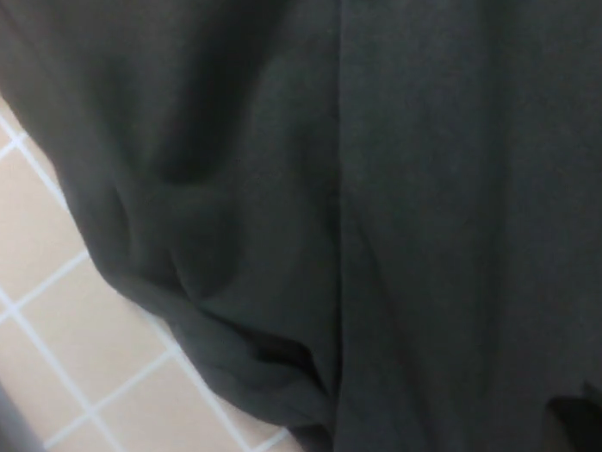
Operator: Depth of pixel (319, 273) from the viewer in inches? Round it.
Robot: 11 inches
Operator: I'd like the distance from the camera to pixel (363, 334). Answer in inches. Round it.
Robot: 10 inches
Operator: How far do you reckon pixel (220, 372) is from pixel (363, 334) in inches? Round it.
Robot: 2 inches
